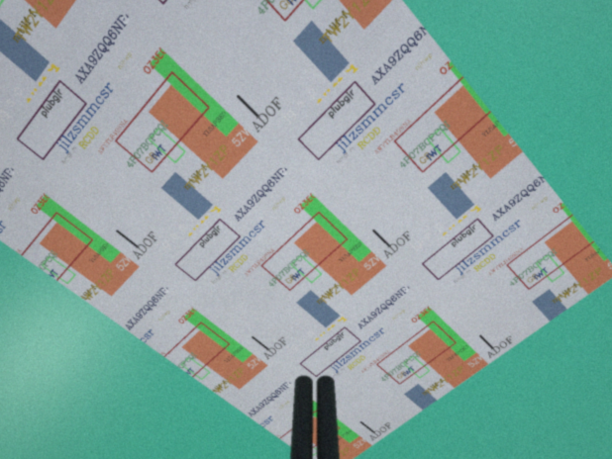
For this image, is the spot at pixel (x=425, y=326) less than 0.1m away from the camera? no
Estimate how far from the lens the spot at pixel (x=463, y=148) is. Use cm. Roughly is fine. 18cm or so.
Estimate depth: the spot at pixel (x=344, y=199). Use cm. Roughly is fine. About 19cm from the camera.
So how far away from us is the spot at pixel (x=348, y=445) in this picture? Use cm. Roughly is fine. 25cm.
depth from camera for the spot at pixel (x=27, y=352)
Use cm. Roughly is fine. Estimated at 23cm.
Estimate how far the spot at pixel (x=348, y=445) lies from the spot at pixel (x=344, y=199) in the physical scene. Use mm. It comes to 163mm.
